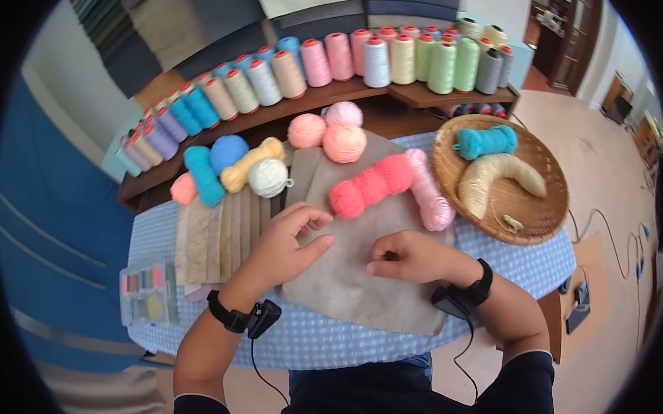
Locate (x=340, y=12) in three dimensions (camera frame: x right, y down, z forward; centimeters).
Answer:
(1.7, -40.6, 33.1)

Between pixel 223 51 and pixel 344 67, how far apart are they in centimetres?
28.0

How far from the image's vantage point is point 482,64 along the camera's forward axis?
30.5 centimetres

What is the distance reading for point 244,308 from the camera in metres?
0.25

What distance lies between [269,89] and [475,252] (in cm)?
52.0

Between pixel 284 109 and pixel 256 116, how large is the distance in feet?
0.23

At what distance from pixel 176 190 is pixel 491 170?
0.70m

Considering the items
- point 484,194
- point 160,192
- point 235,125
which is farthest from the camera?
point 160,192

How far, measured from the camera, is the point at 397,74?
387mm

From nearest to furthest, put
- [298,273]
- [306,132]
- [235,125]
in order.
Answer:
[298,273]
[306,132]
[235,125]

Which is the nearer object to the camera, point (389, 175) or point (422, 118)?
point (389, 175)

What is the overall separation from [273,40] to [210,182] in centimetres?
35.3

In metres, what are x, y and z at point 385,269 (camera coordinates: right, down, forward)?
(0.072, 0.085, 0.286)

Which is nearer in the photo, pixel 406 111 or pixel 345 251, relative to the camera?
pixel 345 251

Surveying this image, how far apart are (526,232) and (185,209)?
2.409 ft

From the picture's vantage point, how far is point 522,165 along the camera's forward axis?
33.0 centimetres

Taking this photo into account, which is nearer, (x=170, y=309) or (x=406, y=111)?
(x=170, y=309)

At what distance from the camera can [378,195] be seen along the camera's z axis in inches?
13.71

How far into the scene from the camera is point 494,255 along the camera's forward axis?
1.039 ft

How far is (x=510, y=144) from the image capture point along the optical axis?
0.34 meters

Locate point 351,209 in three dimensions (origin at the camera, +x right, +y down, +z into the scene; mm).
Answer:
(31, 4, 347)

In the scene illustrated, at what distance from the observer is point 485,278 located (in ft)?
0.77

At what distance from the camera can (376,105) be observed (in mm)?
514
